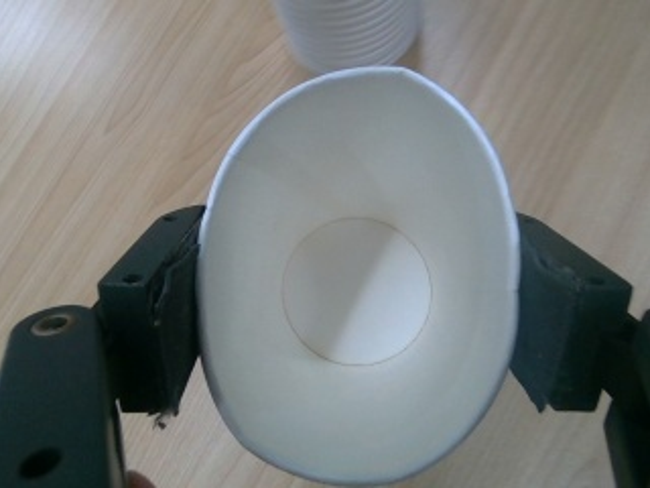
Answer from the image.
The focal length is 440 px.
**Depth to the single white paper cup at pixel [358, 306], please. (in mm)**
144 mm.

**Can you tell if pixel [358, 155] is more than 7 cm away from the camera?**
Yes.

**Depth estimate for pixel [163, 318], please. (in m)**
0.075 m.

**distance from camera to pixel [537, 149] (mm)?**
205 mm.

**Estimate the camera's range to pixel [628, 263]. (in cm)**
18.8 cm.

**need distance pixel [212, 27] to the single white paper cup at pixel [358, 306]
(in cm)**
19.7 cm.

